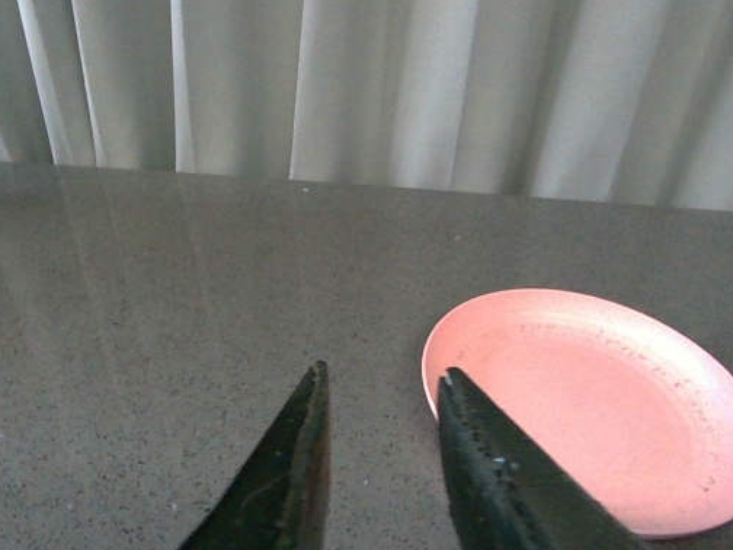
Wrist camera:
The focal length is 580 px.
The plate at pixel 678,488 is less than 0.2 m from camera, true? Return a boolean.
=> False
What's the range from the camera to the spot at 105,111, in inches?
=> About 27.5 in
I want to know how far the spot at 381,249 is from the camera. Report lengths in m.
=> About 0.612 m
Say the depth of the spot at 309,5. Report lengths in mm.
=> About 609 mm
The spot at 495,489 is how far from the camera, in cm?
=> About 7.4 cm
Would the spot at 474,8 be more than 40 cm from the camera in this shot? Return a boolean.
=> True
